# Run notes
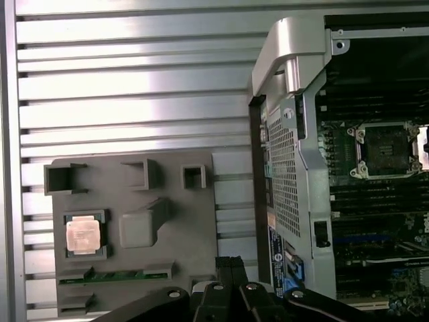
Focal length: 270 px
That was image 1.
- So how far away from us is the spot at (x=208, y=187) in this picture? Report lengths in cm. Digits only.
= 36.3
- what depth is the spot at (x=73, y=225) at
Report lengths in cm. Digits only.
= 34.2
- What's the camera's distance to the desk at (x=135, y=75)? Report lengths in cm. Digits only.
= 37.1
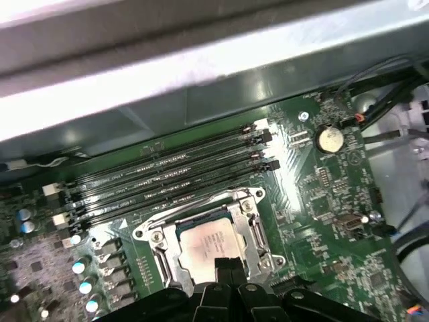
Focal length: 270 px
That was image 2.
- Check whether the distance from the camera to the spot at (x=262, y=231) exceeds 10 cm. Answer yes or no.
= yes
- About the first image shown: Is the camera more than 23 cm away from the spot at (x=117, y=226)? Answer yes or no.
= yes
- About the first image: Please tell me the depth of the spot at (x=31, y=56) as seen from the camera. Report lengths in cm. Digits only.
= 37.0
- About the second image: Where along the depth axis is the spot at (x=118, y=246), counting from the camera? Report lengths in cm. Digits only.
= 19.2
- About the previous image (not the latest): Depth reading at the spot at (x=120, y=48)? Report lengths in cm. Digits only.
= 37.2
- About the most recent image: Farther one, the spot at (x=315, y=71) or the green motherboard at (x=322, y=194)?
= green motherboard at (x=322, y=194)
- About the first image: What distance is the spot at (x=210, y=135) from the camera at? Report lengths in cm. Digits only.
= 37.1
